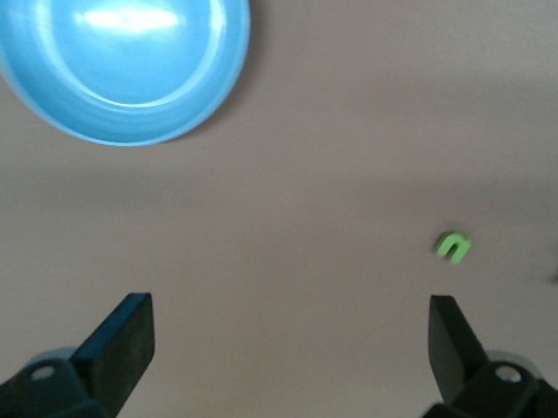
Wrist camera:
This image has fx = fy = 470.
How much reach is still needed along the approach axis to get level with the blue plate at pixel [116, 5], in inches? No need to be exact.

9 in

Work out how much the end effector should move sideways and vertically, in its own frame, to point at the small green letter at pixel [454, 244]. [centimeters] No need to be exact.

Right 13 cm, down 5 cm

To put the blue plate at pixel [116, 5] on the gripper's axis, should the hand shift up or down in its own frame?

Up

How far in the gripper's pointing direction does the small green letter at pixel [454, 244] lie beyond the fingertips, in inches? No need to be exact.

10 in

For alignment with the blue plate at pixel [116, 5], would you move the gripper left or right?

Left

